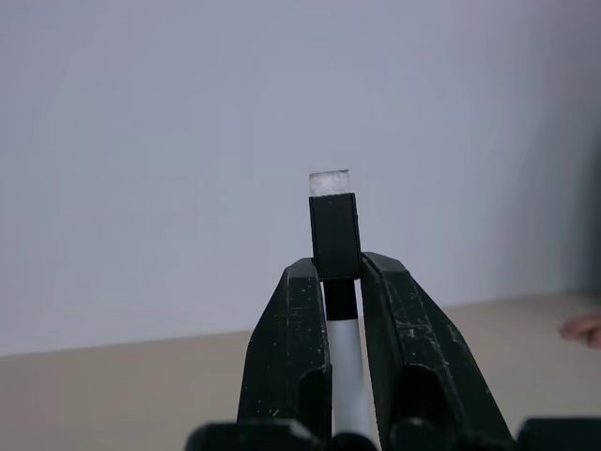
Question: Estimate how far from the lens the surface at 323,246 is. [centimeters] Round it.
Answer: 10 centimeters

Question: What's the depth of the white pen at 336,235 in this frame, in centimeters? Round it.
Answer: 10 centimeters

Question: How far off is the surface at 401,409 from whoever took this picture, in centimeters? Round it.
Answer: 6 centimeters

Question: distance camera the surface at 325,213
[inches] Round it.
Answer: 4 inches

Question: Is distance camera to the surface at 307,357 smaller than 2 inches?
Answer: No

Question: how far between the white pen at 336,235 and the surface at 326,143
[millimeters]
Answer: 502 millimeters

